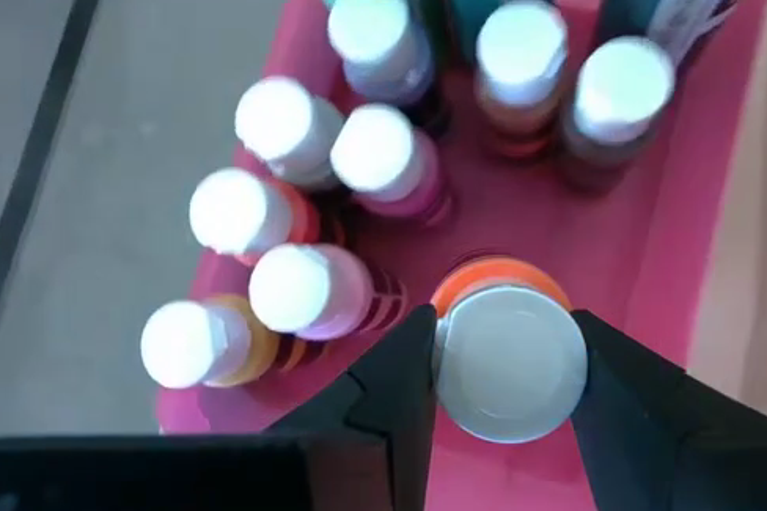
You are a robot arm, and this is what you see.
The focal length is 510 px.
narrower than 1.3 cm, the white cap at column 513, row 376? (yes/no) no
